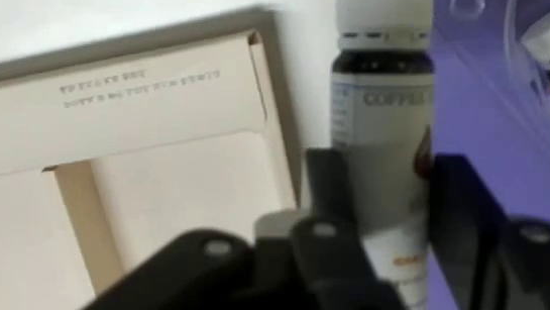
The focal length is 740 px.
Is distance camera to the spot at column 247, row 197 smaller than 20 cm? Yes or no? No
